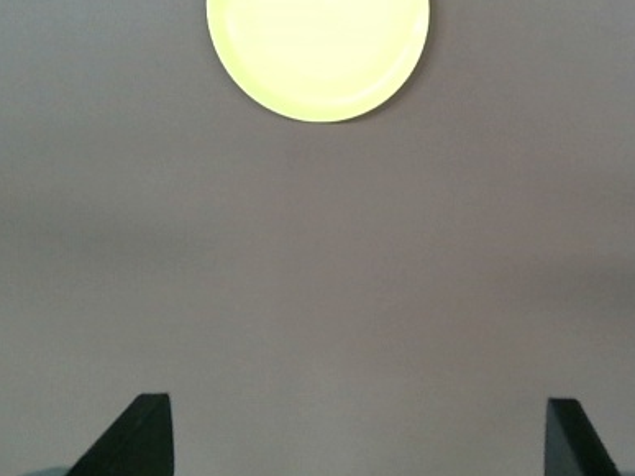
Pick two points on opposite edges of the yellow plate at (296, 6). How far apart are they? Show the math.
Real size ≈ 18.7 cm
Opposite edges: (207, 6), (429, 6)
Apparent size = 429 − 207 = 222 px
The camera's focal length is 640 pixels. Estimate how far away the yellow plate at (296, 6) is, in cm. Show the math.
Distance = focal length × real size ÷ apparent size = 640 × 18.7 ÷ 222 = 53.9 cm
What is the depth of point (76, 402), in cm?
64.7
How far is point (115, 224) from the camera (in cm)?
59.8
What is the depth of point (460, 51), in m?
0.549
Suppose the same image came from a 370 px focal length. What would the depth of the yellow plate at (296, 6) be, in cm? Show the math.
Distance = focal length × real size ÷ apparent size = 370 × 18.7 ÷ 222 = 31.2 cm
